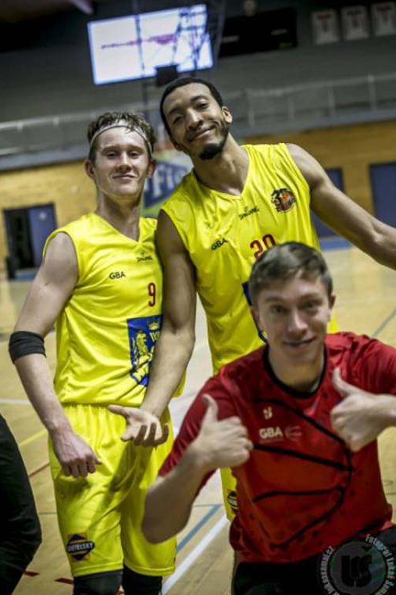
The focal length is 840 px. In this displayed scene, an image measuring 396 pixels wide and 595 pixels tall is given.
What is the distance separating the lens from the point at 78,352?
3196 mm

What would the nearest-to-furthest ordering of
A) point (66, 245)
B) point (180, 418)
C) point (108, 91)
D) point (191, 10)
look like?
point (66, 245) < point (180, 418) < point (191, 10) < point (108, 91)

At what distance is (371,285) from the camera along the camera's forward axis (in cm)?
1463

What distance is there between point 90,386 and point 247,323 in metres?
0.66

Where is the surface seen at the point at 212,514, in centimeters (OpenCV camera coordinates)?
(8, 128, 498)

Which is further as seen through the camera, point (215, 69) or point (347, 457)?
point (215, 69)

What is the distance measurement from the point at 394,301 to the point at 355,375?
33.8 ft

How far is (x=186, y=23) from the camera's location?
2377 cm

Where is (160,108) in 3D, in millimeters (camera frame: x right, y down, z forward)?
(-154, -777, 3464)

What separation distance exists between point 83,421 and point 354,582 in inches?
48.6

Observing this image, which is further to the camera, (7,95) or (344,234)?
(7,95)

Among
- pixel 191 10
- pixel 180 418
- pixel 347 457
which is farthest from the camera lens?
pixel 191 10

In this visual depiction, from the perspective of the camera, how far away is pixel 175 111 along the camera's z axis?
3.32m

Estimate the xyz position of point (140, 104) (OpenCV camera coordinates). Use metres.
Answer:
(-1.82, -6.14, 26.85)

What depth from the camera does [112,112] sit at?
348cm

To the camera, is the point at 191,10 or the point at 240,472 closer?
the point at 240,472

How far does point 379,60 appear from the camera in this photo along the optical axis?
26.4 meters

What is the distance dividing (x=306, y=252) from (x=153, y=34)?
948 inches

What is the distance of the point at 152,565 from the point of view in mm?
3076

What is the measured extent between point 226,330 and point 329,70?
81.5 feet

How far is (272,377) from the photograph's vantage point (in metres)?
2.38

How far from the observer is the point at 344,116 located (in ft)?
81.3

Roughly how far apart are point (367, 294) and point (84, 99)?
17515 millimetres
